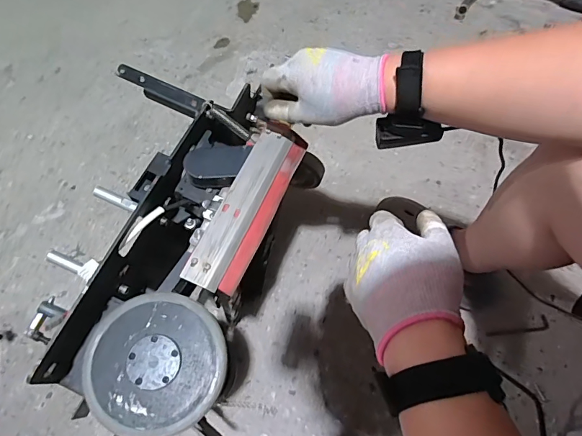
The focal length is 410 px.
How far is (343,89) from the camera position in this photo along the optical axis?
1.375ft

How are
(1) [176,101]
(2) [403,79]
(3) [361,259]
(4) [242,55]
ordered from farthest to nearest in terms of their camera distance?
(4) [242,55], (1) [176,101], (2) [403,79], (3) [361,259]

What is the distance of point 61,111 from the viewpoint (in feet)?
3.619

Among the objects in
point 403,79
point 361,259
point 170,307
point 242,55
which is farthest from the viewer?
point 242,55

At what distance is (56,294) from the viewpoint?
869 mm

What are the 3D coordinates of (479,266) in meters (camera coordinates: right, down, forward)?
(0.336, 0.087, 0.722)

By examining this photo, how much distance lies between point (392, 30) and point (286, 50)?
1.063 ft

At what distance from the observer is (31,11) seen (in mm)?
1251

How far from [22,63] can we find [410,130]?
1227 mm

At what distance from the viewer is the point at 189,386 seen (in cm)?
41.6

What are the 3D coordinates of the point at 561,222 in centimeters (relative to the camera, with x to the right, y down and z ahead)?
(28.5, 0.5, 42.6)

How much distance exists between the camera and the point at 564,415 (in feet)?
2.386

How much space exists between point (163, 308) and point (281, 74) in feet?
0.932

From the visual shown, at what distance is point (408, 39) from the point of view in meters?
1.203

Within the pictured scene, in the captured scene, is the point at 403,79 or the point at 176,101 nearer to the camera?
the point at 403,79

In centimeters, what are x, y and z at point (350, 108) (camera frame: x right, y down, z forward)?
(6.3, -11.6, 42.9)

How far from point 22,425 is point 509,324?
0.946 meters

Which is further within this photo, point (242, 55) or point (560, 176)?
point (242, 55)

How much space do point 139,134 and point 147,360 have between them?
2.630 ft

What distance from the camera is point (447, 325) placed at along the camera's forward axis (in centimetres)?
26.5

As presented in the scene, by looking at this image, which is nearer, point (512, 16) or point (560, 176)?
point (560, 176)

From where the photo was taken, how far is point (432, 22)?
123.2 cm

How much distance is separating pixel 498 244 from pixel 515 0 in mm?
1097
